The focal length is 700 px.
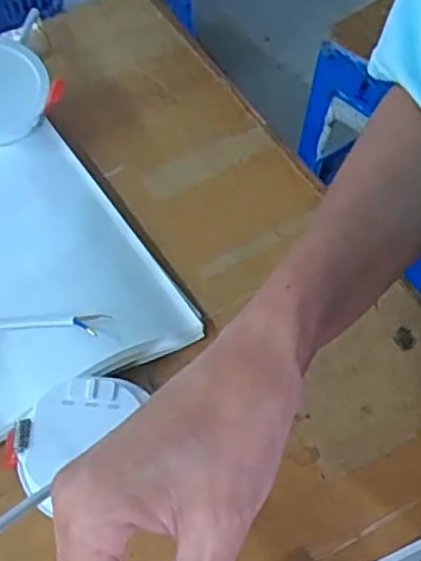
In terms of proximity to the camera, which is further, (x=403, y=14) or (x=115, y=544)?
(x=403, y=14)

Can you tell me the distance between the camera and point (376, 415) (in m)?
0.342

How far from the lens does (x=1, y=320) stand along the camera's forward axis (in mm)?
383

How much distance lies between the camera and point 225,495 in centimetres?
21.6

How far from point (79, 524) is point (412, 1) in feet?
0.911

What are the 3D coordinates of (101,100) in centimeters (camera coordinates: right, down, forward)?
(-7.6, -12.5, 51.5)

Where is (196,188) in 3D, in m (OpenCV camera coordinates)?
(-0.008, -0.058, 0.457)

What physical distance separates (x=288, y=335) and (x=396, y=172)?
0.362 ft

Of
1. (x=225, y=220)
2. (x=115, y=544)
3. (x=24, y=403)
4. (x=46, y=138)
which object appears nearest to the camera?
(x=115, y=544)

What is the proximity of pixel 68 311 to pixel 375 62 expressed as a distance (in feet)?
0.684

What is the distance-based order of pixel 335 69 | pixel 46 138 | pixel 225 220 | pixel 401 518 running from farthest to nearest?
pixel 335 69 > pixel 46 138 > pixel 225 220 > pixel 401 518

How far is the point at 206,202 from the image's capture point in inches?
17.62

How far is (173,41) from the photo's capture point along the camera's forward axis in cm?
55.2

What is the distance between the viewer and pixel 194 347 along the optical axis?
1.241ft

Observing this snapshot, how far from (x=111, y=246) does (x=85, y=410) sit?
0.414ft

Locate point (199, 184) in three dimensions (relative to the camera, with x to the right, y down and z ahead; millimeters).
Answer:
(-7, -60, 458)

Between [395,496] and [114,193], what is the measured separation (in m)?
0.260

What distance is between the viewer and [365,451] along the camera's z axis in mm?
331

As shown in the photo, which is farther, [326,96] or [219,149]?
[326,96]

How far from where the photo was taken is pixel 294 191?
44.1cm

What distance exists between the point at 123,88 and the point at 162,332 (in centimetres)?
22.6

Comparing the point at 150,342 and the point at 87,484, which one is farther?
the point at 150,342

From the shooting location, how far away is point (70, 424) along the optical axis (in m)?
0.319
